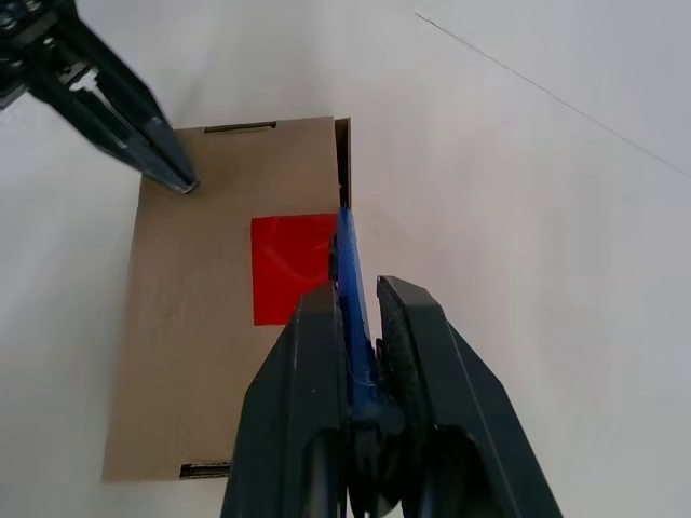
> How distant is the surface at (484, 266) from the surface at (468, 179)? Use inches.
2.0in.
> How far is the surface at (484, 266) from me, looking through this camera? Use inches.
8.4in.
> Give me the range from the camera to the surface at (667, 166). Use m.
0.228m.
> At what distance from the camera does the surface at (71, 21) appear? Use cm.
15.6cm.
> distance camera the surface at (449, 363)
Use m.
0.067m.
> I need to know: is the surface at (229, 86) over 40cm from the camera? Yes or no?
No.
